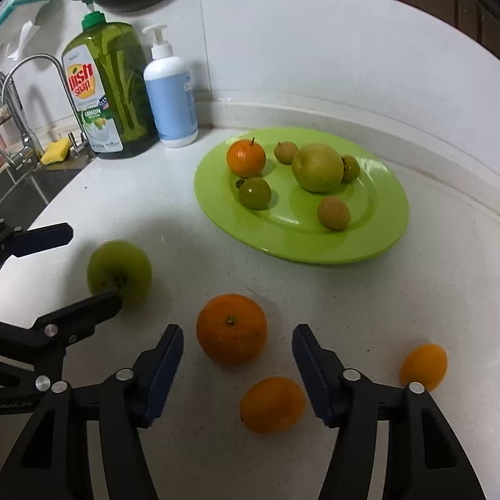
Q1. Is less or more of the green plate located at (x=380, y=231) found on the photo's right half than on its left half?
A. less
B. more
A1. B

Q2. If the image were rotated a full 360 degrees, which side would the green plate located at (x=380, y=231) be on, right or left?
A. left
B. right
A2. B

